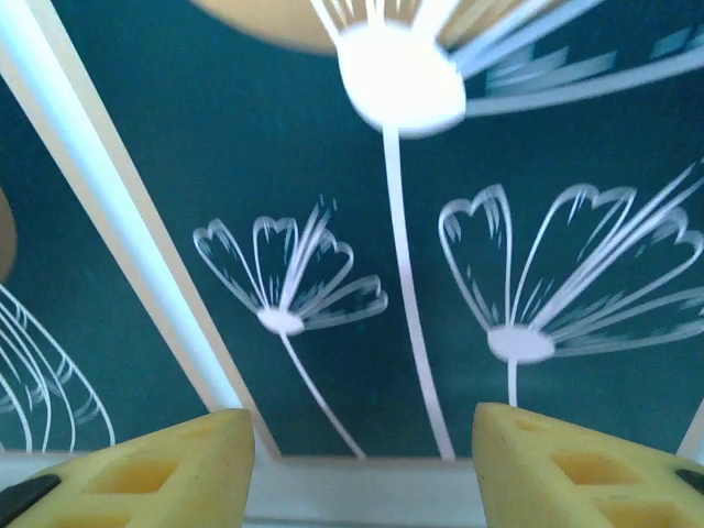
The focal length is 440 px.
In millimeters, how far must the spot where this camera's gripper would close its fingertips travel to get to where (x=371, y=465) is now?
311

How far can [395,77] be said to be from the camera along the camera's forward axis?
0.588 feet

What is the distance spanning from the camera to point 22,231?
0.255 metres

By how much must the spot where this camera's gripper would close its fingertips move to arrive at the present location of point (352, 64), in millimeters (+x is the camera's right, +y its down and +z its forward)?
(-2, -119, 85)

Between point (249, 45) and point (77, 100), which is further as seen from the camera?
point (77, 100)

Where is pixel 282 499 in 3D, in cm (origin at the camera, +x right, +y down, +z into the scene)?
(-7.0, 23.3, 43.4)

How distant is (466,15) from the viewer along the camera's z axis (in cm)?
16.3

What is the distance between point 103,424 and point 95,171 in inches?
10.33

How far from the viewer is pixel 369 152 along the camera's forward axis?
201mm

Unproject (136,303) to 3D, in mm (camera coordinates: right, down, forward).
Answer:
(-140, 22, 282)

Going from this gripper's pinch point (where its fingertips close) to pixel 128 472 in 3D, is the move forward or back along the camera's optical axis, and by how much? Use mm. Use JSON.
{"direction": "back", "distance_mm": 23}

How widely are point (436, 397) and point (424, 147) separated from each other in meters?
0.183

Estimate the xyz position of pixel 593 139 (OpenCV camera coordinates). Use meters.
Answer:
(0.104, -0.056, 0.185)

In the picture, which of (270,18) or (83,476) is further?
(270,18)

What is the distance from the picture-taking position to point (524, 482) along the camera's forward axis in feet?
0.220

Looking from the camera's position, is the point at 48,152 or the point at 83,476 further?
the point at 48,152

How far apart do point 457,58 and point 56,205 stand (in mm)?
223

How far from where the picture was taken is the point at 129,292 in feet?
0.907

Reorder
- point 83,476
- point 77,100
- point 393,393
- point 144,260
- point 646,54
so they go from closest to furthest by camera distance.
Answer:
point 83,476 < point 646,54 < point 77,100 < point 144,260 < point 393,393

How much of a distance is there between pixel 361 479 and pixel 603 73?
1.171 feet

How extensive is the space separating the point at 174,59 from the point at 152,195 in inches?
2.88

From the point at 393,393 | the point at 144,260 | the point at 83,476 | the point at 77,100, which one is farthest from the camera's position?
the point at 393,393

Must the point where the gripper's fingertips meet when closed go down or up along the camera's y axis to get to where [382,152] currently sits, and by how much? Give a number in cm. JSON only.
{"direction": "up", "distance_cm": 8.8}

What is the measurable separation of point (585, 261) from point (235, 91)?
0.624 feet

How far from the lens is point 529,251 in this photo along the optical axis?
0.733 ft

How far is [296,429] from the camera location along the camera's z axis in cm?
35.1

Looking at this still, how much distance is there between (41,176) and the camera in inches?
9.05
